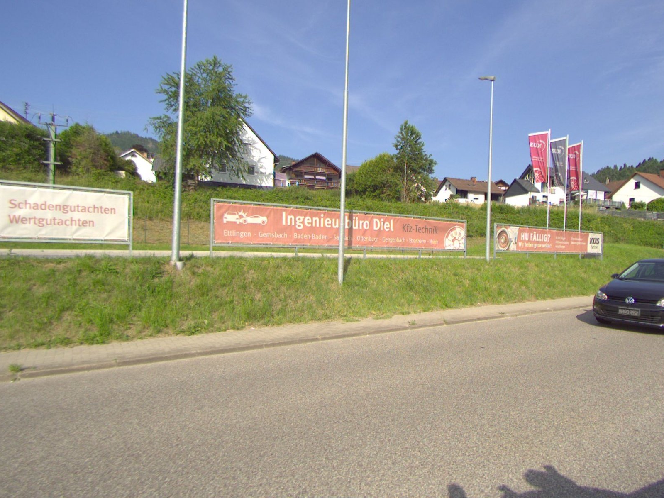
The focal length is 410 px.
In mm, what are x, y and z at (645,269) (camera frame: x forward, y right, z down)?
(10013, 7888, 510)

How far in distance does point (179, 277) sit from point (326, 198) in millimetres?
38017

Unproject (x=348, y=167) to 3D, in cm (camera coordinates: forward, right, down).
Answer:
(7052, 297, -1344)

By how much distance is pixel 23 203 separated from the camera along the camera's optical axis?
730 centimetres

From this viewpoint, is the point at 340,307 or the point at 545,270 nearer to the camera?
the point at 340,307

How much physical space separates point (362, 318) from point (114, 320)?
4446 mm

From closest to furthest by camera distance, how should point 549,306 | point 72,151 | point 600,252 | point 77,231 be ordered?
1. point 77,231
2. point 549,306
3. point 600,252
4. point 72,151

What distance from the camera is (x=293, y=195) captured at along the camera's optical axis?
44.7 m

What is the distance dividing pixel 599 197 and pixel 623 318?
72.4 m

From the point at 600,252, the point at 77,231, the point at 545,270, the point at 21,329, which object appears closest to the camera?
the point at 21,329

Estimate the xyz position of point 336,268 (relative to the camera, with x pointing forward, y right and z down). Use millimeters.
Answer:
(9396, 112, 431)

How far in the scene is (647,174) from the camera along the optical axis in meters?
72.0

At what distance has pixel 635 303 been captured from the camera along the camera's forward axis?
823 cm

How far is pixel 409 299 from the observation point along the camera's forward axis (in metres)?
9.95

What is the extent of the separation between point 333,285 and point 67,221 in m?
5.28

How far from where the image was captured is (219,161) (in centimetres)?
4364

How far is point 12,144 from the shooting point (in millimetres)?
39796

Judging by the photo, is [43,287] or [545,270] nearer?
[43,287]

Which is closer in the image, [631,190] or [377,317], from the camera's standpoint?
[377,317]

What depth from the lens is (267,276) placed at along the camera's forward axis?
8717 millimetres

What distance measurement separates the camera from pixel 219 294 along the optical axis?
7.96 meters

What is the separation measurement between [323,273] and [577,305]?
701 cm

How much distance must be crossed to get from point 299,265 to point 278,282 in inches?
34.3
